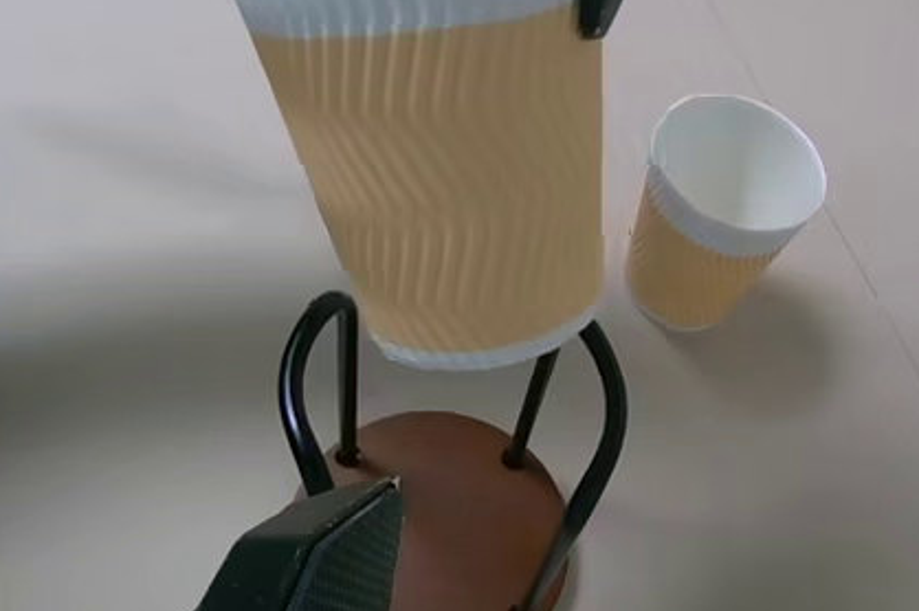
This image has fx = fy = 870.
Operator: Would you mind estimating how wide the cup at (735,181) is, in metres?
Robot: Approximately 0.064 metres.
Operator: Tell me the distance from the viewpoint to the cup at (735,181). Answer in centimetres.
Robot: Looks like 36.6 centimetres.
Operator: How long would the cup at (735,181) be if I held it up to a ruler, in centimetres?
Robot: It's about 9.7 centimetres long.
